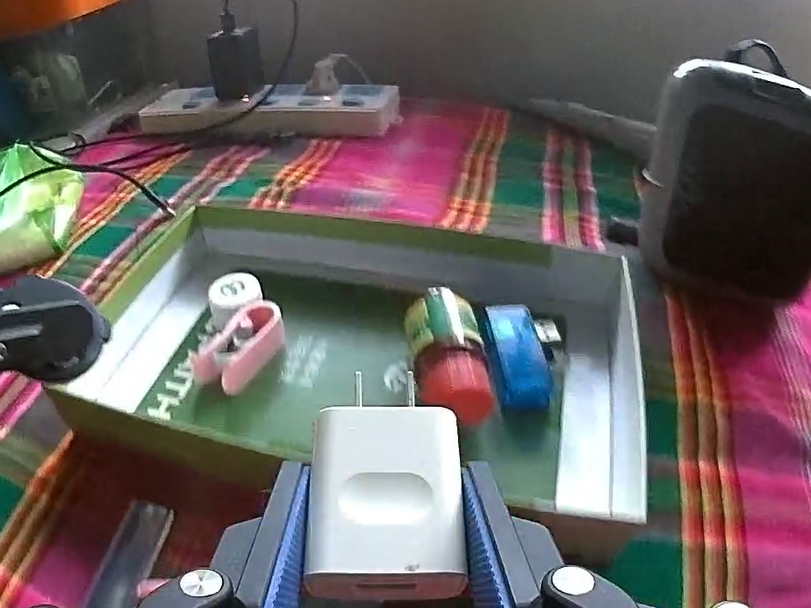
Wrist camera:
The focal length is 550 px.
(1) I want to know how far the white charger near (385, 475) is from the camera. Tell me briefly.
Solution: The distance between the lens and the white charger near (385, 475) is 11.0 centimetres.
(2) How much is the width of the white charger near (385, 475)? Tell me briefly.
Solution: The white charger near (385, 475) is roughly 3.1 centimetres across.
